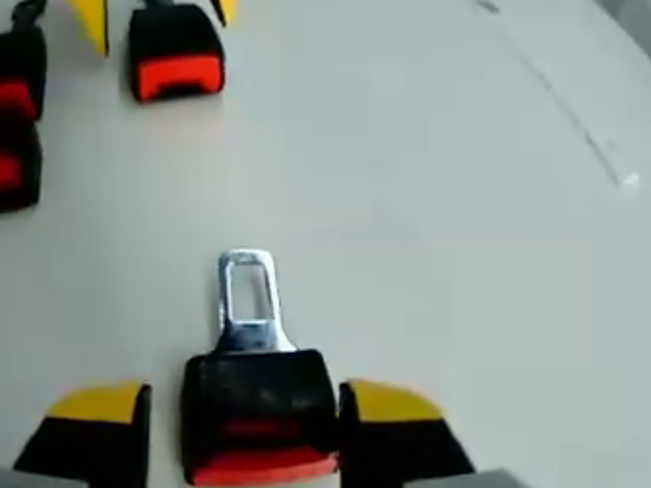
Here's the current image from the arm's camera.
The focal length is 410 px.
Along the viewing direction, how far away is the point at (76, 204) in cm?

15.8cm

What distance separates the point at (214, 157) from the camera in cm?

19.1cm

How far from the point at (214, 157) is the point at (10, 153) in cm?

9.7cm

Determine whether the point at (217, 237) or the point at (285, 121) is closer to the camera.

the point at (217, 237)

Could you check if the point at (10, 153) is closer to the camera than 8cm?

no

